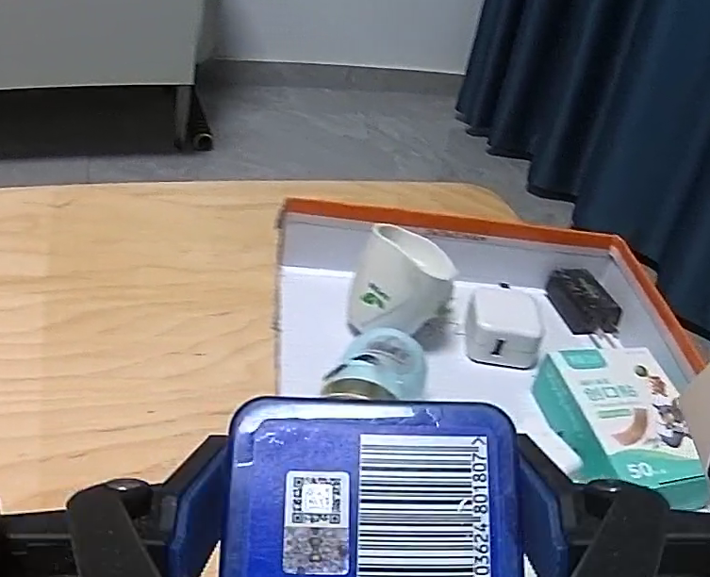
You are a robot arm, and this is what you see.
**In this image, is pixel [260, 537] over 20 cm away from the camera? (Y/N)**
N

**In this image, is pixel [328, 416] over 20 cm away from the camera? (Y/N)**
N

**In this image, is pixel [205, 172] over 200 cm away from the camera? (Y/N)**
N

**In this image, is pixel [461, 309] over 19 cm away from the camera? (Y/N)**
Y

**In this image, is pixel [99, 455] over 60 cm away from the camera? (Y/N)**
N

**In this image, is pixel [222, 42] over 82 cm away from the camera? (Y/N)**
Y

